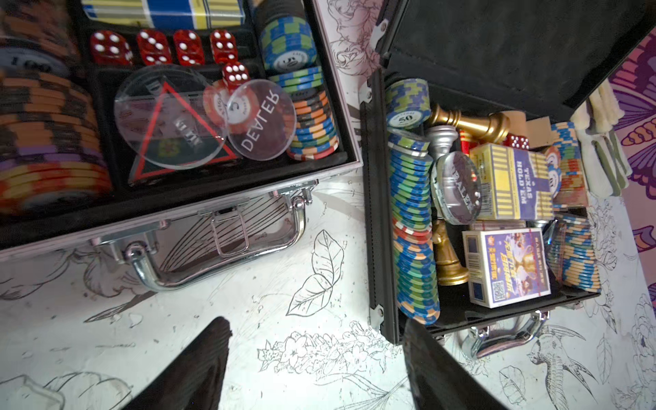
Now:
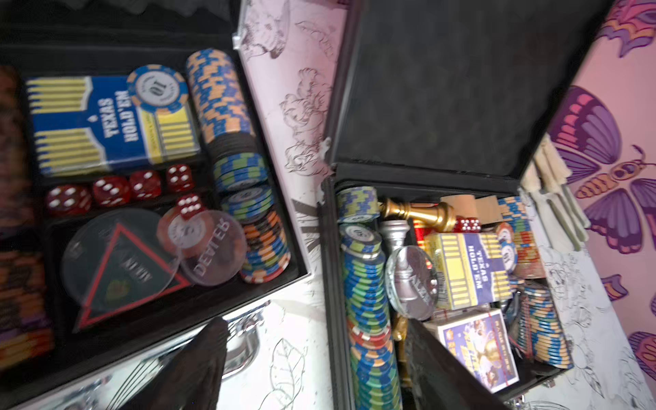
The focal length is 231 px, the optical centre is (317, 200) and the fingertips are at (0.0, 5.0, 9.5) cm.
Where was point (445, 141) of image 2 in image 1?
[508, 49]
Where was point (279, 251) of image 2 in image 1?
[329, 132]
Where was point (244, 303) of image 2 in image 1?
[296, 176]
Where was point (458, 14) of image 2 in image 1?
out of view
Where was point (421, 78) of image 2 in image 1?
out of view
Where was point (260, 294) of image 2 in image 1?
[311, 170]
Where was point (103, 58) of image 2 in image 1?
out of view
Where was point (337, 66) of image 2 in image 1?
out of view
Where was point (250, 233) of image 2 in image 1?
[301, 109]
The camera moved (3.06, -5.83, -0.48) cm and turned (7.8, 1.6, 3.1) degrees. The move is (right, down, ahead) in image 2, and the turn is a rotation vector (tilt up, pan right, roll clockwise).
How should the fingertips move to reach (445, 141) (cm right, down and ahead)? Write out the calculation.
Same point in image 1: (508, 49)
Lens distortion: small
With the camera's turn undone = (508, 49) rotated by (-7.8, -1.6, -3.1) degrees = (477, 84)
Parallax in y = 84 − 141 = -57 px
Pixels from centre = 84 − 200 = -116 px
Depth = (focal length × move down − pixels from centre × move ahead) / parallax = (231 × (-5.83) − (-116) × (-0.48)) / (-57) = (-1346.73 − 55.68) / (-57) = -1402.41 / (-57) = 24.6 cm
Right of the camera ≈ 13.7 cm
Down from the camera ≈ -6.0 cm
From the fingertips = (right, down, depth) − fingertips = (13.7, -6.0, 24.6) − (0.0, 5.0, 9.5) = (13.7, -11.0, 15.1) cm
Would closing now pinch that exact spot? no
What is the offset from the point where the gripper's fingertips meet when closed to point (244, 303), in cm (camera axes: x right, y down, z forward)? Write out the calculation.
Same point in image 1: (296, 176)
Lens distortion: small, but non-square pixels can throw off triangulation
Depth ≈ 15.7 cm
Right of the camera ≈ -5.0 cm
Down from the camera ≈ 6.5 cm
From the fingertips = (right, down, depth) − fingertips = (-5.0, 6.5, 15.7) − (0.0, 5.0, 9.5) = (-5.0, 1.5, 6.2) cm
Would closing now pinch that exact spot? no
